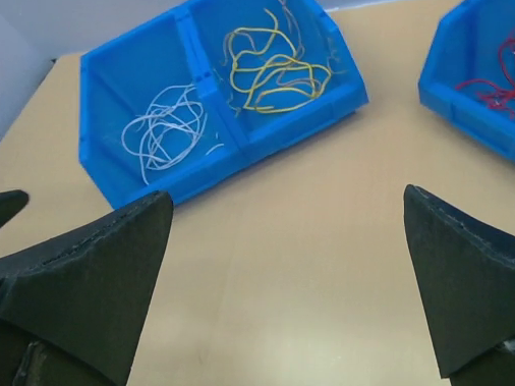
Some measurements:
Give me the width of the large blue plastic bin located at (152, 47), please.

Approximately 29.9 cm.

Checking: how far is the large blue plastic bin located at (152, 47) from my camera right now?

Approximately 54.9 cm.

